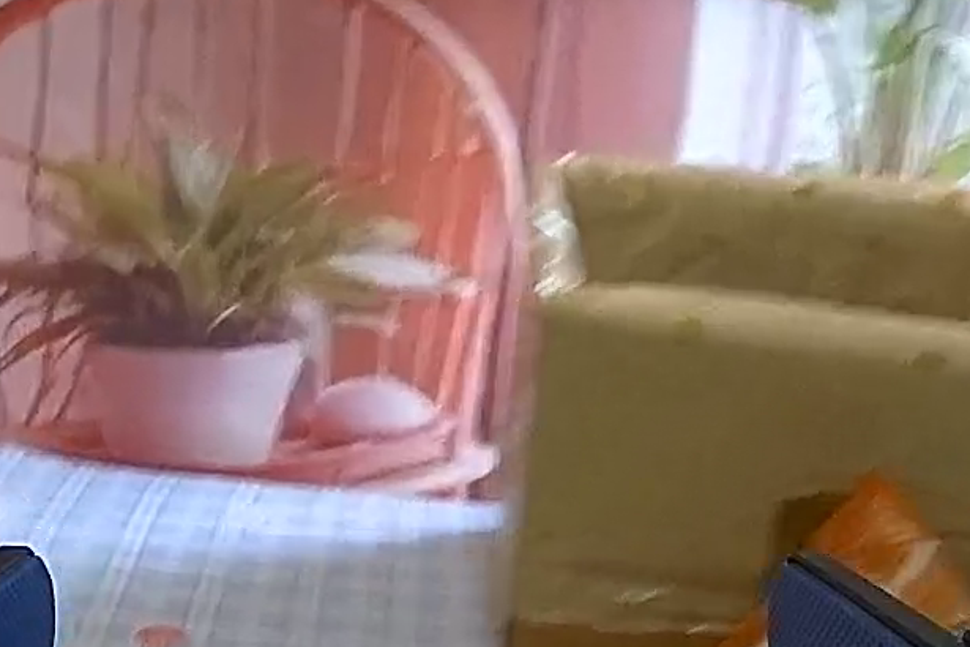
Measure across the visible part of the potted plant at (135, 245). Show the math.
Physical span ≈ 20.5 cm
Edges: (44, 176), (300, 371)
Apparent span = sqrt((300 - 44)^2 + (371 - 176)^2) = 322 px
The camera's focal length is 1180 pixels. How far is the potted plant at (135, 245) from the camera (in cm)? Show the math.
Distance from the camera = focal length * physical span / apparent span = 1180 * 20.5 / 322 = 75.1 cm
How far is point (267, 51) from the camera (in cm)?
68.4
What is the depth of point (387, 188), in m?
0.735
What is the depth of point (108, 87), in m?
0.668
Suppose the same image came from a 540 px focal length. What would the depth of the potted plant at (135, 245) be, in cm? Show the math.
Distance from the camera = focal length * physical span / apparent span = 540 * 20.5 / 322 = 34.4 cm
